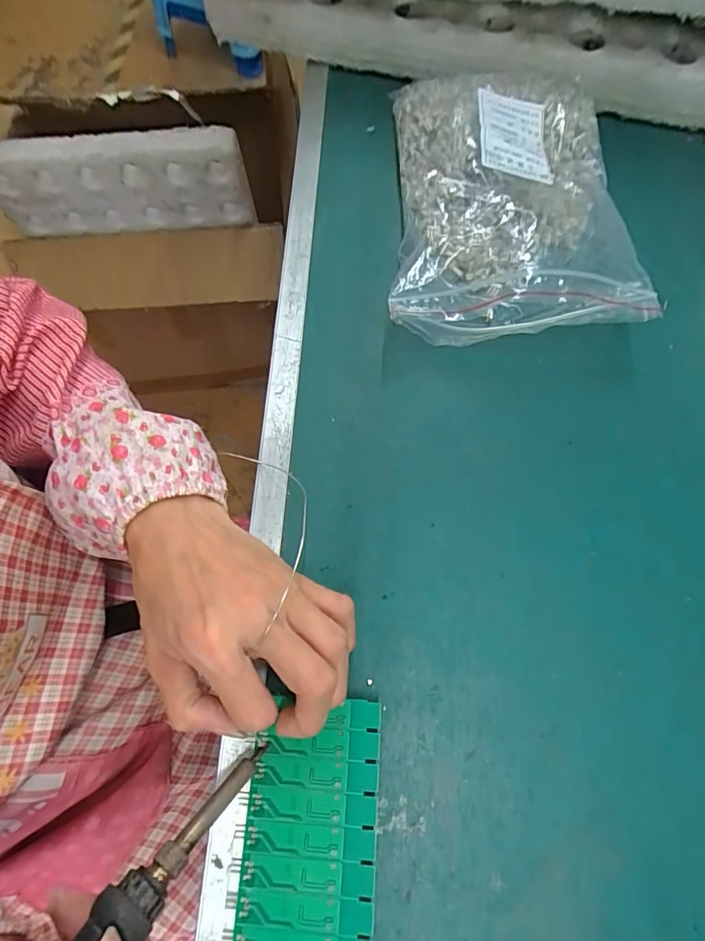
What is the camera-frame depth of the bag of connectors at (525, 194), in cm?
31.8
